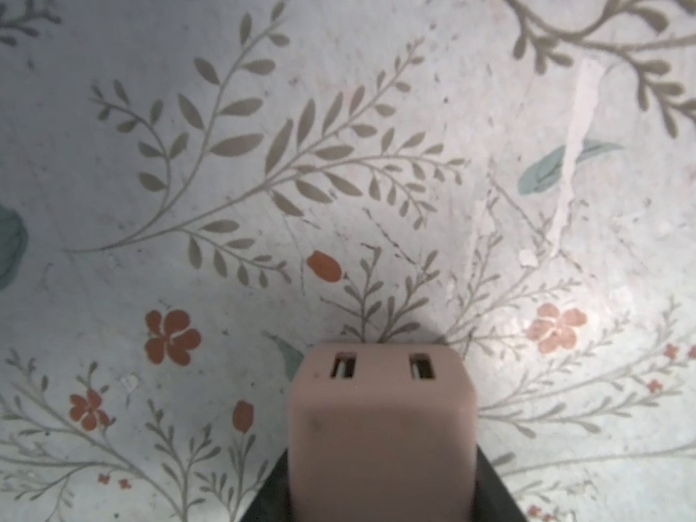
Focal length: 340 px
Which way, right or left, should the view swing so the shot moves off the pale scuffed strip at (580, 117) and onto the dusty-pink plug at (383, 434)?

left

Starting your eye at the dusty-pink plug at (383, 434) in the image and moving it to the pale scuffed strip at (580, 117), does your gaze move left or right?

right

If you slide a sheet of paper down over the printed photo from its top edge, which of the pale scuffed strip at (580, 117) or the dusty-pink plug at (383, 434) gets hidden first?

the pale scuffed strip

